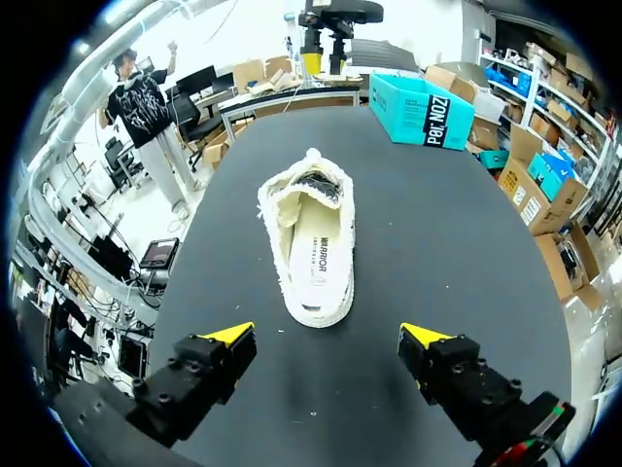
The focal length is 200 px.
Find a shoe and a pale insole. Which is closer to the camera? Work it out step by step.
Shoe: pixel (312, 190), depth ≈ 18.5 cm
Pale insole: pixel (316, 231), depth ≈ 25.6 cm
Depths: 18.5 < 25.6
Answer: shoe
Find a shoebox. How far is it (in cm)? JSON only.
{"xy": [418, 112], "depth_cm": 36.0}
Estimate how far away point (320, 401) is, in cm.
16.7
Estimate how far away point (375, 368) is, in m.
0.18
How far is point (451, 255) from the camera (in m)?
0.25
